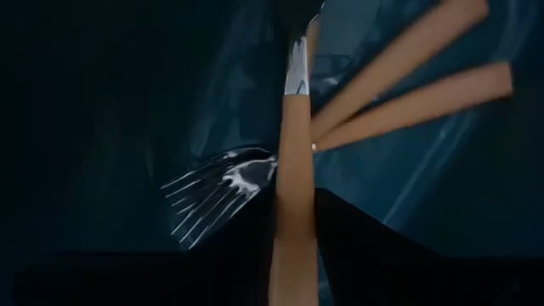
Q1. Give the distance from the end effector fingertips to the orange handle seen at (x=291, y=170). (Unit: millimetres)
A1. ~16 mm.

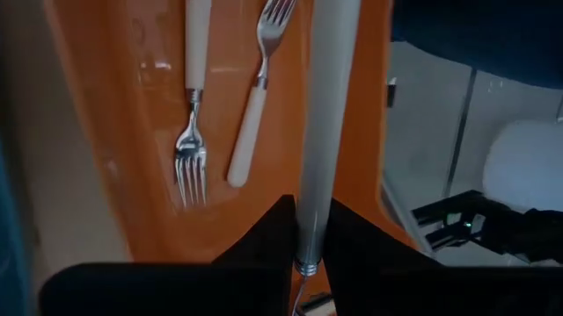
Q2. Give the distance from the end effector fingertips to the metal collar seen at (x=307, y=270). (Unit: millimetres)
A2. ~26 mm.

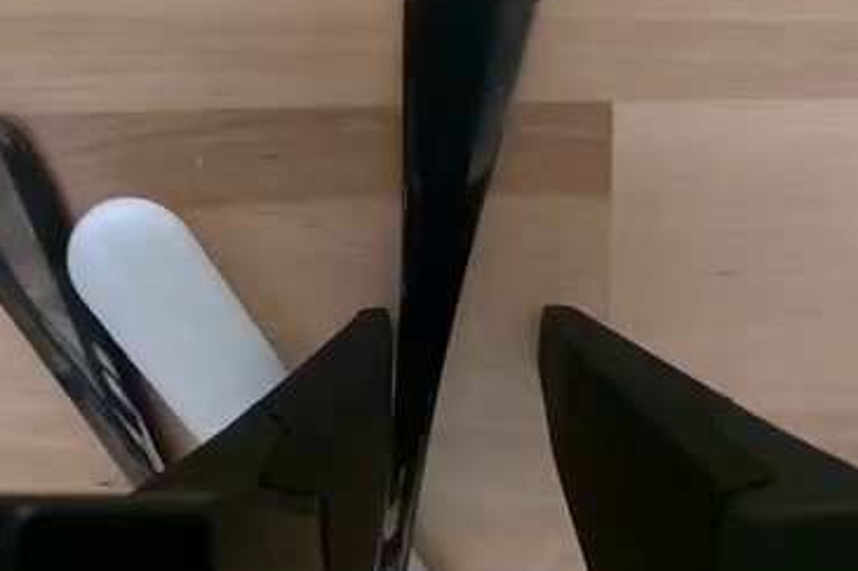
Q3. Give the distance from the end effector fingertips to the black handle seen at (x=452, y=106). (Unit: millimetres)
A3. ~33 mm.

